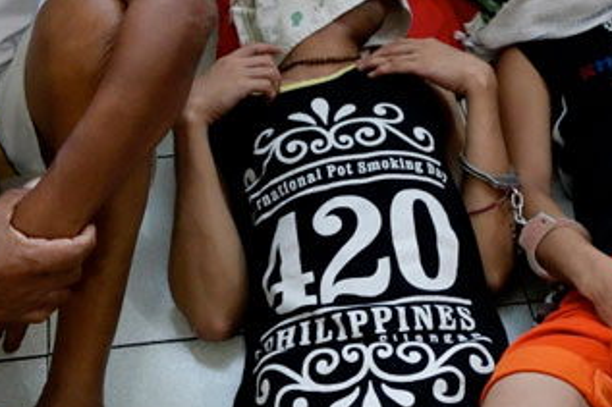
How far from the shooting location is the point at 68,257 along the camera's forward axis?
3.48 ft

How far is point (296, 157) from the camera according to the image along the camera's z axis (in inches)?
54.7

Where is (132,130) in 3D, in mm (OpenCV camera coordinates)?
(-179, -76, 1048)

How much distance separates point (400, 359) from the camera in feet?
3.97

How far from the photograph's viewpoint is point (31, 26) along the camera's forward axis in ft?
4.24

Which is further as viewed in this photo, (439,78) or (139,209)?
(439,78)

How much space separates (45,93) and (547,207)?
70cm

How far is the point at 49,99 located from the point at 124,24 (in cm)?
17

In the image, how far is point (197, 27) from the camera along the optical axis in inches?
41.9

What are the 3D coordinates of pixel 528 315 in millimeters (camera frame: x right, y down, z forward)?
(331, 166, 1522)

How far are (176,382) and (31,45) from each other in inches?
21.0

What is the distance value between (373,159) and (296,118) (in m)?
0.13

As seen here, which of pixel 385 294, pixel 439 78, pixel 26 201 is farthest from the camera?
pixel 439 78

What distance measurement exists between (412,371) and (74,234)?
42 cm

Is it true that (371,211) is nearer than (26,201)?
No

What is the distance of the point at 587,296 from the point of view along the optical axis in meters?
1.28

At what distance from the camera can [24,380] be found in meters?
1.45

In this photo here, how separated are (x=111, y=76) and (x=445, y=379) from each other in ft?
1.72

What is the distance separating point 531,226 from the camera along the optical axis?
1.40 meters

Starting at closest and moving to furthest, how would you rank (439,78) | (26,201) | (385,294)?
(26,201) → (385,294) → (439,78)

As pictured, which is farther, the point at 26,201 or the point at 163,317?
the point at 163,317

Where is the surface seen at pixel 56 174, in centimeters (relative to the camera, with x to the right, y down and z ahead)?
(-25, -3, 104)

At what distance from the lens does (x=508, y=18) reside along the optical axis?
1610 millimetres
